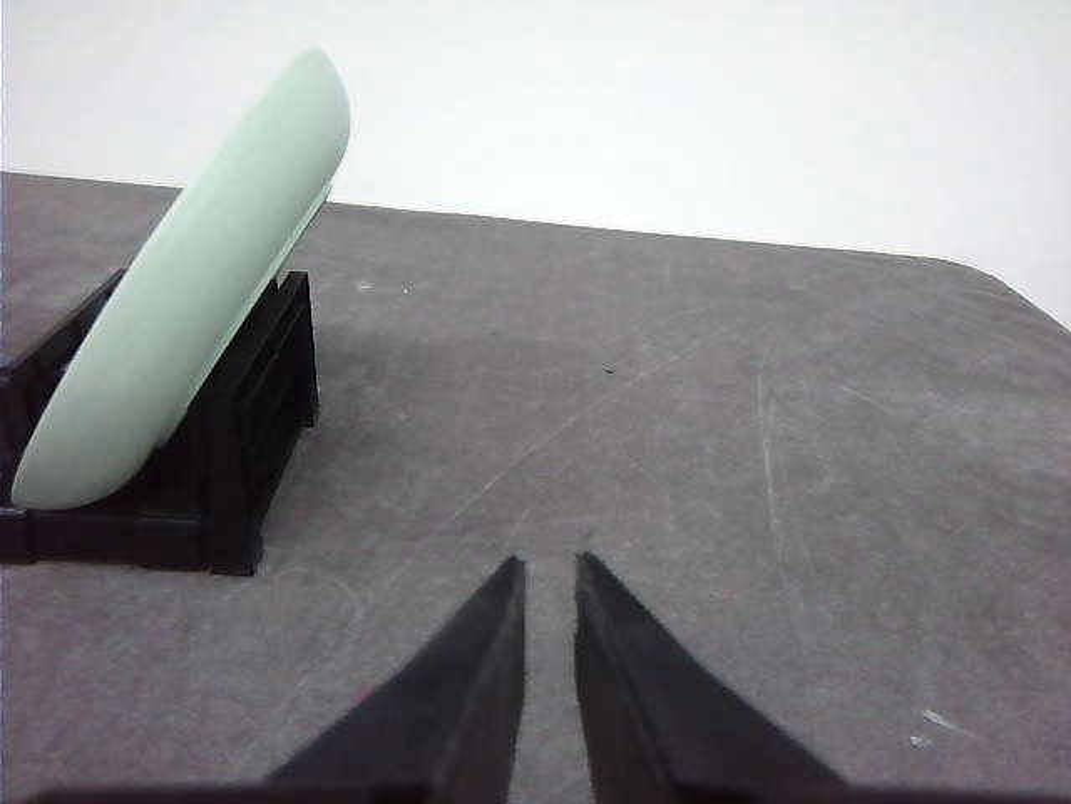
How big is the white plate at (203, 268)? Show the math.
Real size ≈ 17.4 cm
Opposite edges: (46, 509), (334, 69)
Size in pixels = √((334 - 46)² + (509 - 69)²) = 526 px
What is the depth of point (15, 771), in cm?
21.5
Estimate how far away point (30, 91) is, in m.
0.646
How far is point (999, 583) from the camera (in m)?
0.332
